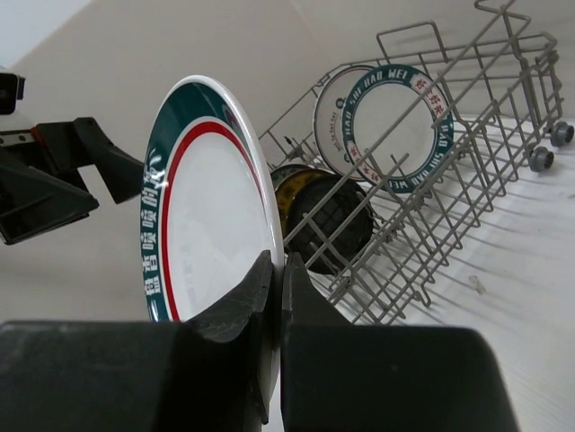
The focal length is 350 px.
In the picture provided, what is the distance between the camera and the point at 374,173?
540 mm

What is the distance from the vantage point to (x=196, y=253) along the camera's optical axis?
23.4 centimetres

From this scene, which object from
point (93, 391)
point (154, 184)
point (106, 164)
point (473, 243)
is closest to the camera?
point (93, 391)

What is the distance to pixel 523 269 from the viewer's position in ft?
1.378

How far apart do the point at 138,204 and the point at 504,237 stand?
2.206 ft

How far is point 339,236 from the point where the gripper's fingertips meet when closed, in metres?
0.385

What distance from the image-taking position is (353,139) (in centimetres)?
53.2

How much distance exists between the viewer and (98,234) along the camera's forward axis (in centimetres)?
72.7

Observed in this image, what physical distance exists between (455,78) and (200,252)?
21.97 inches

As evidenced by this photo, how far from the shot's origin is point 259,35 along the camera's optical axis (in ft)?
2.521

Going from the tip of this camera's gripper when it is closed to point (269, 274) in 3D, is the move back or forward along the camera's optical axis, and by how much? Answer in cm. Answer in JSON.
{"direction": "back", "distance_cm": 3.6}

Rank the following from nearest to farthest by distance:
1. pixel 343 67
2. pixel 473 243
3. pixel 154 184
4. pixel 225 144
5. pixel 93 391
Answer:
pixel 93 391 → pixel 225 144 → pixel 154 184 → pixel 473 243 → pixel 343 67

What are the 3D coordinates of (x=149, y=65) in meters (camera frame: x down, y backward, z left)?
(-0.291, -0.688, 0.287)

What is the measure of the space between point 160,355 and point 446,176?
0.590 metres

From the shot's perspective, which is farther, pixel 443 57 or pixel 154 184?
pixel 443 57

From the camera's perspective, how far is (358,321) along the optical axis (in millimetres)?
503

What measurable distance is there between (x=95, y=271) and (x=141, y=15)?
523 millimetres

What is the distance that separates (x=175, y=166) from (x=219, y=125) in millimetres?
70

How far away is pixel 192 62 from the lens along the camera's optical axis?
72.3cm

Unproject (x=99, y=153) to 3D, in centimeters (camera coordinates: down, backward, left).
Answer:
(-6.1, -35.6, 20.0)

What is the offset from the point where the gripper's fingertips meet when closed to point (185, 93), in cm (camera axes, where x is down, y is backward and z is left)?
(-8.7, -4.9, 5.6)

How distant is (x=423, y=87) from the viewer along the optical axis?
0.558 metres

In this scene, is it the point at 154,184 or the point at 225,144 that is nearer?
the point at 225,144

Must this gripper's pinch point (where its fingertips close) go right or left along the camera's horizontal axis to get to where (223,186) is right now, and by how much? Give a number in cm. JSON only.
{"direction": "left", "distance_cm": 3.5}

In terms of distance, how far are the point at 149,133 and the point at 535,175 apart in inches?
27.08

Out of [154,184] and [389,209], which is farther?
[389,209]

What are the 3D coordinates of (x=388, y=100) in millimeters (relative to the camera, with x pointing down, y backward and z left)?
(-177, -552, -146)
